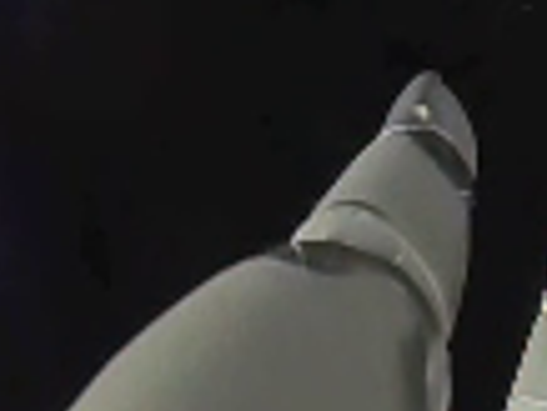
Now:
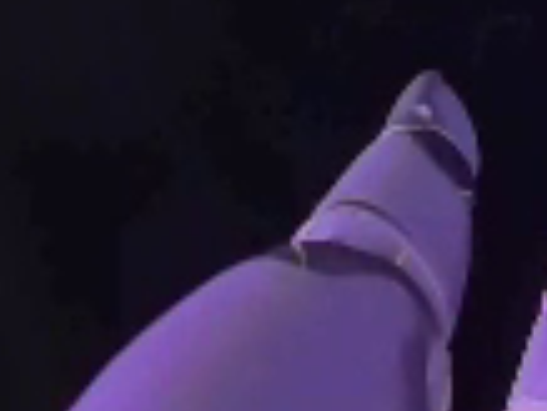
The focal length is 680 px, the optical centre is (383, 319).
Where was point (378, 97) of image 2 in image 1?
[381, 94]
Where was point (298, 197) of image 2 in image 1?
[306, 184]
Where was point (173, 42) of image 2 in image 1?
[187, 14]
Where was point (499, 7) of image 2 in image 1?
[509, 0]
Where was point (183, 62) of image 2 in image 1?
[197, 34]
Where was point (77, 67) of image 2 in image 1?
[91, 33]
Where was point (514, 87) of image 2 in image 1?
[521, 80]
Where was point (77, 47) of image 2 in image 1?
[92, 13]
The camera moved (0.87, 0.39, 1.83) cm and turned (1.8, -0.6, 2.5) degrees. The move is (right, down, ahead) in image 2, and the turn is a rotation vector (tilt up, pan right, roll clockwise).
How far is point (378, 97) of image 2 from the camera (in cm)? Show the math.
In image 1: (381, 94)
Lens distortion: too large to triangulate
Depth ≈ 61.2 cm
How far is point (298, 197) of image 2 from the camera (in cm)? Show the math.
In image 1: (306, 184)
Lens distortion: too large to triangulate
Depth ≈ 60.9 cm
